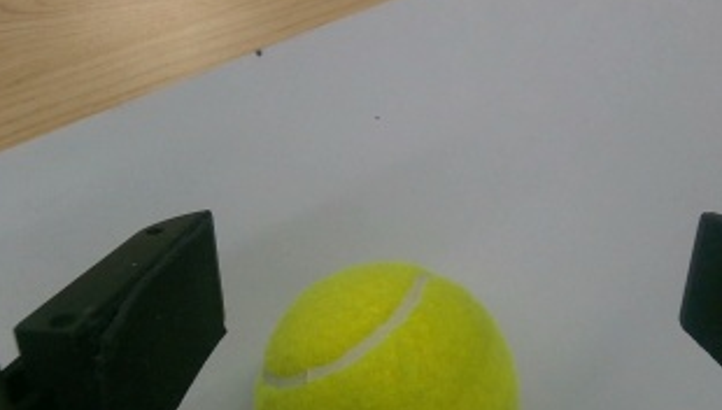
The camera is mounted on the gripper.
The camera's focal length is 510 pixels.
The image puts the surface at 194,336 at a depth of 0.086 m.
Relative to the camera, the surface at 317,168 sits at a depth of 0.197 m.
In camera coordinates, the surface at 452,180 has a depth of 0.202 m.
The range offset of the surface at 317,259 beyond the surface at 387,357 is 0.078 m.
The surface at 471,364 lies at roughly 0.106 m from the camera.
By my estimate, the surface at 94,66 is 0.223 m from the camera.
